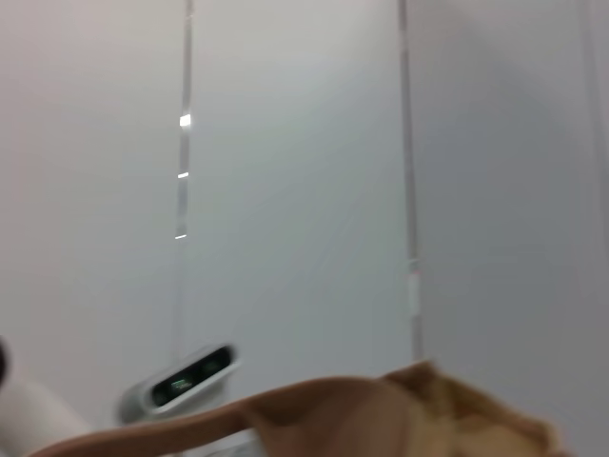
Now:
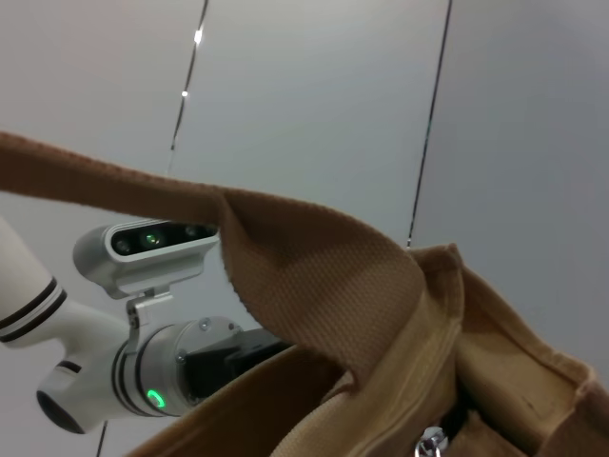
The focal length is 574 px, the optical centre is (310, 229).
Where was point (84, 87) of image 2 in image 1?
[84, 227]
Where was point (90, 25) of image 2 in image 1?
[79, 171]
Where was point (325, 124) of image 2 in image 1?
[308, 204]
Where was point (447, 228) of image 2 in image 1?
[442, 273]
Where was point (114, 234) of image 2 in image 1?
[148, 390]
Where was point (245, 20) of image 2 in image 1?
[215, 131]
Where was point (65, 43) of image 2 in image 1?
[60, 192]
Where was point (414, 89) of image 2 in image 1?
[381, 152]
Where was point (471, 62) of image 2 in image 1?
[426, 118]
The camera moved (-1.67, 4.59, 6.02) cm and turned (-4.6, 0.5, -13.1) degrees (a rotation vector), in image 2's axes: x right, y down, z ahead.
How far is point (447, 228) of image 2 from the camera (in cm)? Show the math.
Same point in image 1: (442, 273)
Lens distortion: small
Corrected for the turn = (442, 273) rotated by (4.6, -0.5, 13.1) degrees = (428, 255)
Disparity in y = 255 − 228 = 27 px
Pixels from centre = 255 − 229 = 26 px
Depth = (focal length × move down − pixels from centre × move ahead) / disparity = (574 × 4.59 − 26 × 6.02) / 27 = (2634.66 − 156.52) / 27 = 2478.14 / 27 = 91.8 cm
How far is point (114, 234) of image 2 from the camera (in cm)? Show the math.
Same point in image 1: (148, 390)
Lens distortion: small
Corrected for the turn = (148, 390) rotated by (4.6, -0.5, 13.1) degrees = (119, 301)
Disparity in y = 301 − 234 = 67 px
Pixels from centre = 301 − 229 = 72 px
Depth = (focal length × move down − pixels from centre × move ahead) / disparity = (574 × 4.59 − 72 × 6.02) / 67 = (2634.66 − 433.44) / 67 = 2201.22 / 67 = 32.9 cm
